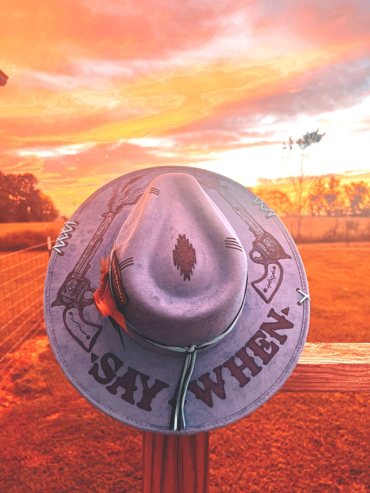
Looking at the picture, what's the actual width of the hat crown at column 179, row 263? A rough figure will do. Spell it out.
Sixteen centimetres.

Verify: width of the hat brim at column 136, row 361 > 20 centimetres? Write 1 for yes and 0 for no.
1

If I'm looking through this camera, how far away is the hat crown at column 179, row 263? A rough figure will do. Spell it out.
Forty-eight centimetres.

Looking at this photo, what's the depth of the hat brim at column 136, row 361? A rough figure will do. Spell it out.
Fifty-five centimetres.

